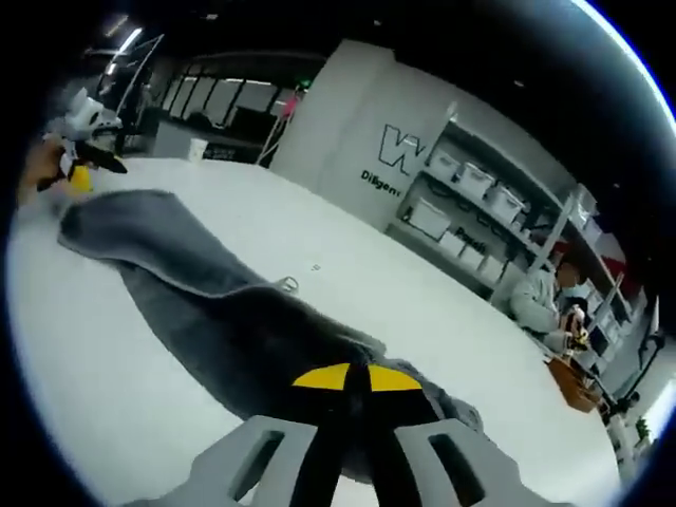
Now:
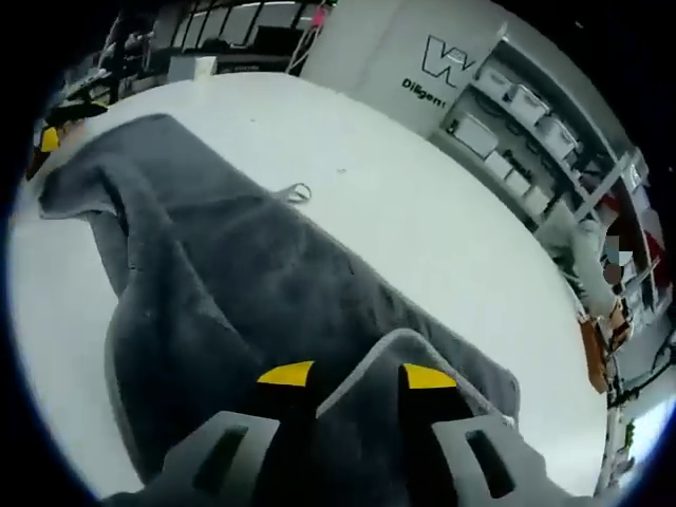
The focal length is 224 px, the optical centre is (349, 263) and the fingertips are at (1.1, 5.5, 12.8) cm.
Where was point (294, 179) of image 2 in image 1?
[283, 271]
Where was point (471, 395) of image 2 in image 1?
[436, 400]
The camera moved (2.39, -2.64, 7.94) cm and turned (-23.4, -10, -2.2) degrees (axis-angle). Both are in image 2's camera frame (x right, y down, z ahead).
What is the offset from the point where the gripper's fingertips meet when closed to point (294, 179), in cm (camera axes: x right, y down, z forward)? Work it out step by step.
Same point in image 1: (283, 271)
Lens distortion: small
Corrected for the turn = (283, 271) rotated by (23.4, 10, 2.2) degrees = (323, 175)
Disparity in x = 323 - 294 = 29 px
Pixels from centre = 323 - 349 = -26 px
Depth = (focal length * move right - pixels from centre * move ahead) / disparity = (224 * 2.39 - (-26) * 7.94) / 29 = (535.36 - (-206.44)) / 29 = 741.8 / 29 = 25.6 cm
Right of the camera ~ -6.9 cm
Down from the camera ~ -10.4 cm
Offset = (right, down, depth) - fingertips = (-6.9, -10.4, 25.6) - (1.1, 5.5, 12.8) = (-8.0, -15.9, 12.8) cm
Would closing now pinch that exact spot? no
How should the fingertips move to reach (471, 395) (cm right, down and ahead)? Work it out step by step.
Same point in image 1: (436, 400)
Lens distortion: too large to triangulate
Depth by eye ~ 15.1 cm
Right of the camera ~ 10.7 cm
Down from the camera ~ 11.6 cm
Offset = (right, down, depth) - fingertips = (10.7, 11.6, 15.1) - (1.1, 5.5, 12.8) = (9.6, 6.1, 2.3) cm
Would closing now pinch that exact spot? no
